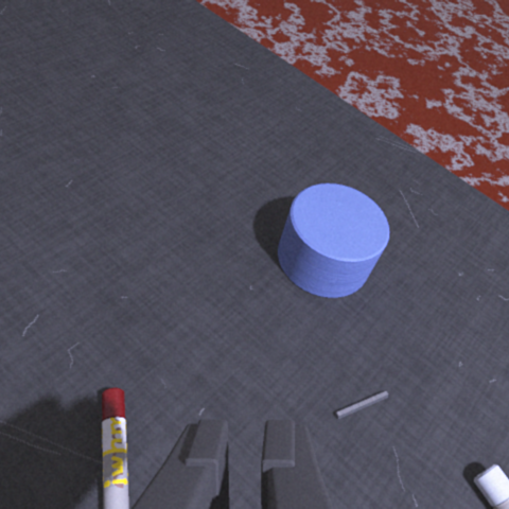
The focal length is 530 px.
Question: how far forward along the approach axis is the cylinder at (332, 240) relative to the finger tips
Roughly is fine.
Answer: ~174 millimeters.

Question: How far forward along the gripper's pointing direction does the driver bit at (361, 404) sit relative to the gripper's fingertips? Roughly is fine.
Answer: ~138 millimeters.

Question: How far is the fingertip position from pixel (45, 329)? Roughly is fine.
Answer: ~178 millimeters.

